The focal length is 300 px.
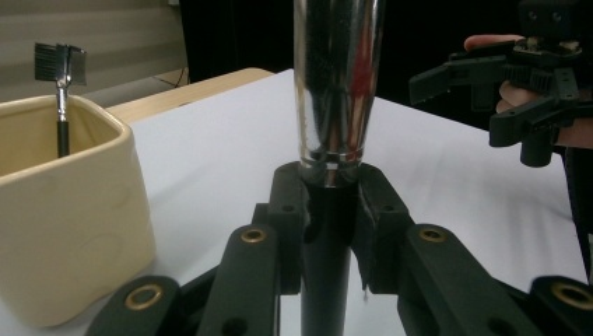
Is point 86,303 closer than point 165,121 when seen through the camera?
Yes

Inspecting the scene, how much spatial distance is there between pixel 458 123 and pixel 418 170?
0.20 m

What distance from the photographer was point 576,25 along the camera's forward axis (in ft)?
0.70

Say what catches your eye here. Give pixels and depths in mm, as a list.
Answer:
- small comb-headed brush (62, 84): 185 mm

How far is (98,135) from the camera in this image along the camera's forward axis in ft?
0.64

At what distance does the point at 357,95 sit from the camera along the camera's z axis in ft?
0.25

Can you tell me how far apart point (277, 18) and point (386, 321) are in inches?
47.58

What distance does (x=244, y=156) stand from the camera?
0.36m

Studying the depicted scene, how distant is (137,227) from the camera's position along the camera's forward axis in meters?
0.19

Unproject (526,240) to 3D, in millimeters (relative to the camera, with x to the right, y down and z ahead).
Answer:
(227, 71, 297)

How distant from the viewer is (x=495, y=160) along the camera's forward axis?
1.397 ft

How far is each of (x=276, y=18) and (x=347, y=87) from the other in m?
1.26

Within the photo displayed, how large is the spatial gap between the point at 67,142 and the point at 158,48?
1644 millimetres

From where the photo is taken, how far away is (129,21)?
1402 millimetres

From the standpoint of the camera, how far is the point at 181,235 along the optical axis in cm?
25.0

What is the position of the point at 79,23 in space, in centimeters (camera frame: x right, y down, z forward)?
(-89.1, -59.3, 123.0)

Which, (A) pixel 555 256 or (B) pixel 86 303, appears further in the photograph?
(A) pixel 555 256

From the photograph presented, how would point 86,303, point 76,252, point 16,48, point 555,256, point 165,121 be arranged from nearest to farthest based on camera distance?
1. point 76,252
2. point 86,303
3. point 555,256
4. point 165,121
5. point 16,48
